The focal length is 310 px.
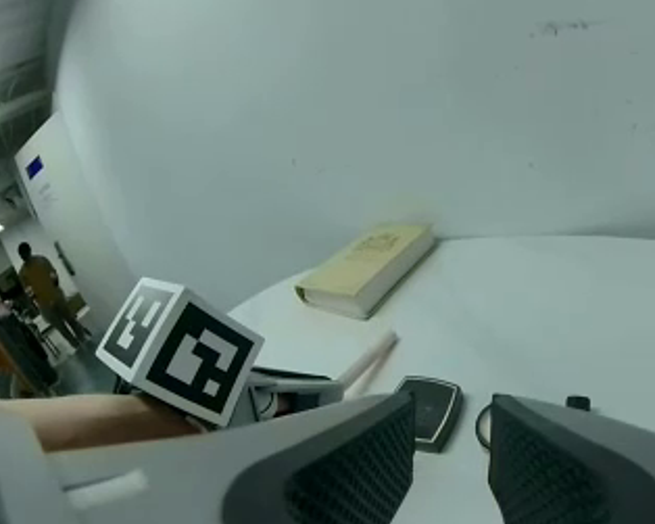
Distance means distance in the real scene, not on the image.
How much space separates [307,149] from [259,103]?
0.542 ft

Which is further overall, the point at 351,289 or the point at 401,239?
the point at 401,239

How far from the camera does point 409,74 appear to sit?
1.478 ft

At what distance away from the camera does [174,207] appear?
1.323 m

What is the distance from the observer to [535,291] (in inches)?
13.39

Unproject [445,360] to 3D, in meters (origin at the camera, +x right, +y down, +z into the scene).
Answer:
(0.124, 0.112, 0.327)

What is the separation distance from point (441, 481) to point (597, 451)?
0.701ft

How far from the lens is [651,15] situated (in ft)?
0.592

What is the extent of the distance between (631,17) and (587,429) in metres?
0.475

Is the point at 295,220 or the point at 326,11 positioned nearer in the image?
the point at 326,11

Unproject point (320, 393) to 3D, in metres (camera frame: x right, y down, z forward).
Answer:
(-0.011, 0.114, 0.279)

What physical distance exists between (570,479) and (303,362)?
411mm

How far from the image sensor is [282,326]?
0.560 metres

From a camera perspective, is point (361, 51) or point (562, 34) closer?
point (562, 34)

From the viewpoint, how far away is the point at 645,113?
0.243m

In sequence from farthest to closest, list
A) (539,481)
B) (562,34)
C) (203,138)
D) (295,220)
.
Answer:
(203,138), (295,220), (562,34), (539,481)

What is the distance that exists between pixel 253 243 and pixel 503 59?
862mm

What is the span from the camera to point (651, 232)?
30.1cm

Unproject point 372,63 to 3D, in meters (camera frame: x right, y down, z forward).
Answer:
(0.054, -0.332, 0.484)

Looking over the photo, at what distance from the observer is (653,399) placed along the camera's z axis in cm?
15.4

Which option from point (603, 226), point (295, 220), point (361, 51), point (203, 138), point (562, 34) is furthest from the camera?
point (203, 138)

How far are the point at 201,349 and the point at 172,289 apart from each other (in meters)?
0.041

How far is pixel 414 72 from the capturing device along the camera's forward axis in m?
0.445
